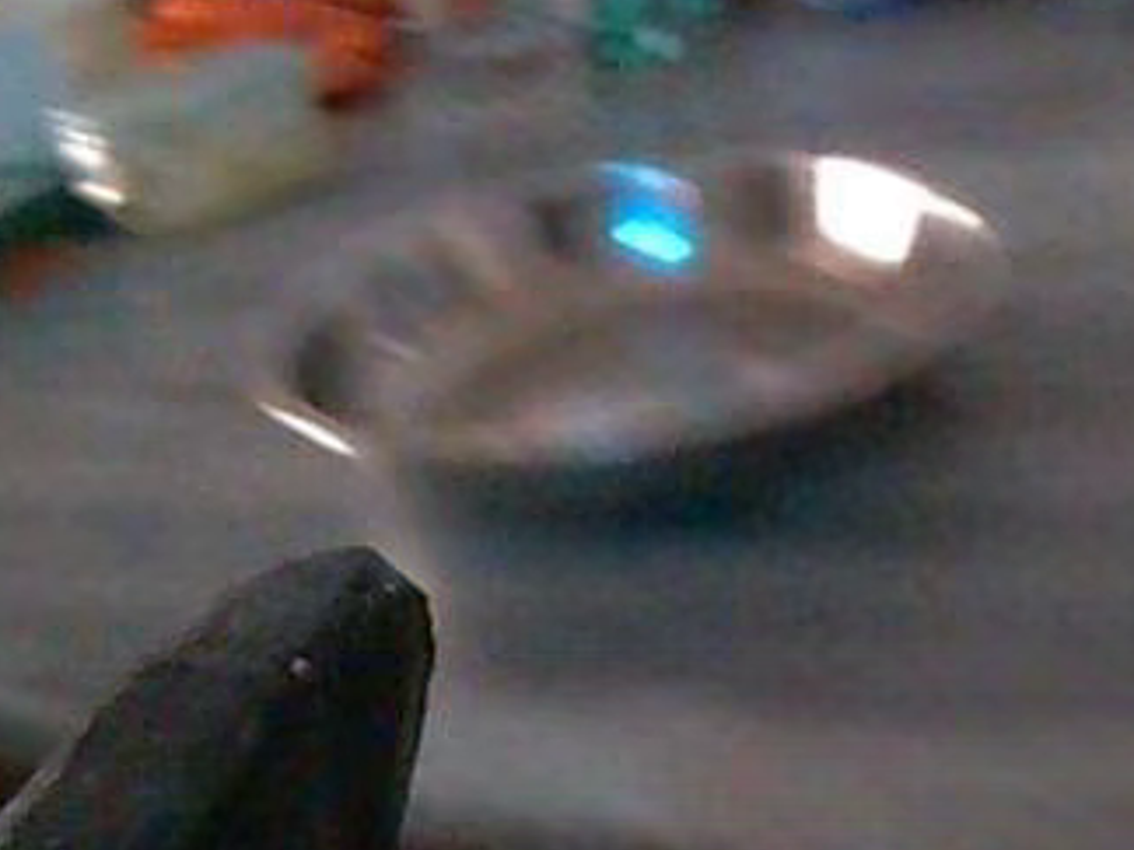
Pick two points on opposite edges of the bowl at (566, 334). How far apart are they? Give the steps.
True span ≈ 13.7 cm
Endpoints: (268, 357), (997, 303)
Apparent span = √((997 - 268)² + (357 - 303)²) = 731 px
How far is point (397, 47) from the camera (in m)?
0.627
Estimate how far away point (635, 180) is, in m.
0.328
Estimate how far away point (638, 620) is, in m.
0.223
